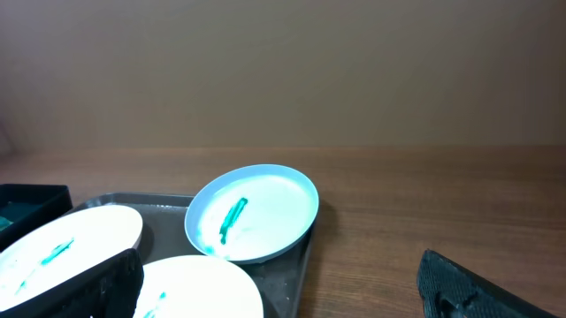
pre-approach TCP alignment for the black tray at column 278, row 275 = 4 mm left, 182 mm down
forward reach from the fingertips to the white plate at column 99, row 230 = 267 mm
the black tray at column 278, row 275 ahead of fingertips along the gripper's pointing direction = 166 mm
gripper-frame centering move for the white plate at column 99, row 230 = 271 mm left, 204 mm down
